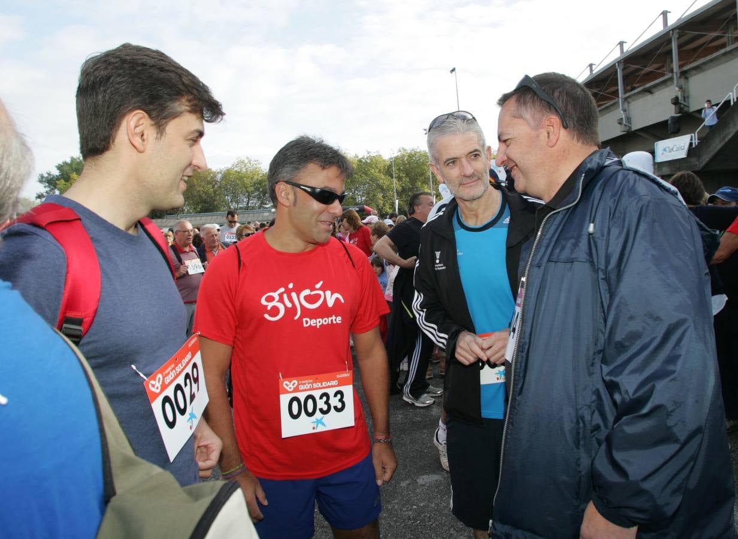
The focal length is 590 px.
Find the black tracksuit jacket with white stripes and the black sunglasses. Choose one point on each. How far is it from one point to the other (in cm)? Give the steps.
Black tracksuit jacket with white stripes: at (452, 300), depth ~ 168.1 cm
Black sunglasses: at (320, 193), depth ~ 156.9 cm
Gap across the image ~ 47.1 cm
Depth gap = 168.1 - 156.9 = 11.2 cm
Distance = sqrt(gap across the image**2 + depth gap**2) = sqrt(47.1**2 + 11.2**2) = 48.4 cm
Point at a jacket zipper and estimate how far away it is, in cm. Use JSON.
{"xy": [519, 332], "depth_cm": 119.8}
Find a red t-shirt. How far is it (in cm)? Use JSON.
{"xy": [288, 344], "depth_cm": 145.8}
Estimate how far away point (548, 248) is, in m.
1.14
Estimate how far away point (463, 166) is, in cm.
173.3
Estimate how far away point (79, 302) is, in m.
0.97
